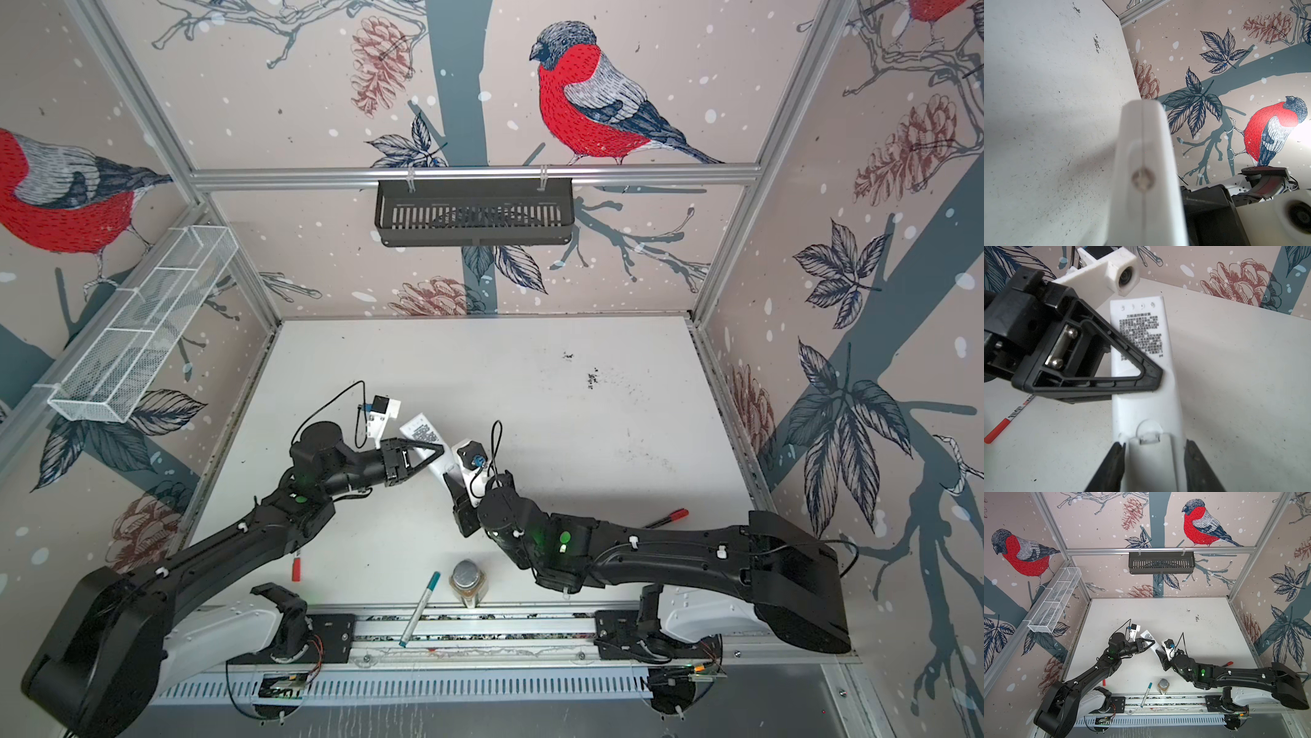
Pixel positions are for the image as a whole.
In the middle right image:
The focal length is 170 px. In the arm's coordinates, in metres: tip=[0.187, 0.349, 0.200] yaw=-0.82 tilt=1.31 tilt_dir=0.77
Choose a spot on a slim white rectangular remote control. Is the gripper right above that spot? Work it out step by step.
Slim white rectangular remote control: pixel (1143, 412)
Going straight down, the gripper lands at: (1153, 453)
Error right in the image ≈ -0.006 m
Error up in the image ≈ 0.022 m
Image right, in the arm's axes = (cos(yaw), sin(yaw)) = (cos(-0.82), sin(-0.82)) = (0.682, -0.731)
Image up, in the arm's axes = (-sin(yaw), cos(yaw)) = (0.731, 0.682)
Move = error right × image right + error up × image up = -0.006 × (0.682, -0.731) + 0.022 × (0.731, 0.682) = (0.012, 0.019) m
Target = tip + move = (0.187, 0.349) + (0.012, 0.019) = (0.199, 0.368) m
Length of the move = √(0.012² + 0.019²) = 0.022 m
Lined up (within 0.02 m)? 0.022 ≥ 0.02, so no
